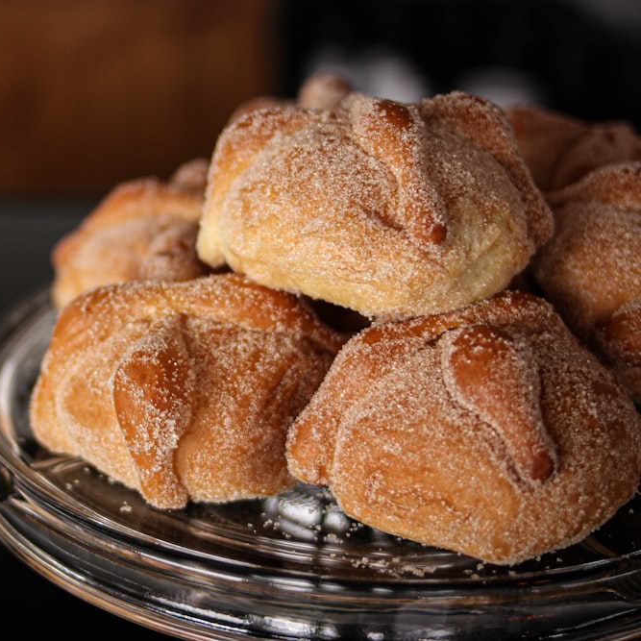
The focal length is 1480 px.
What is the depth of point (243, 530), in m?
0.425
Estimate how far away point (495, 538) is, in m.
0.403
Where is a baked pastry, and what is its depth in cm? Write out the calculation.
Position in the image: (373, 202)
Edge pixels: (206, 199), (549, 210)
Size in pixels = √((549 − 206)² + (210 − 199)²) = 343 px
Real size ≈ 10.0 cm
Depth = focal length × real size ÷ size in pixels = 1480 × 10.0 ÷ 343 = 43.1 cm
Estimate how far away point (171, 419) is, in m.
0.431
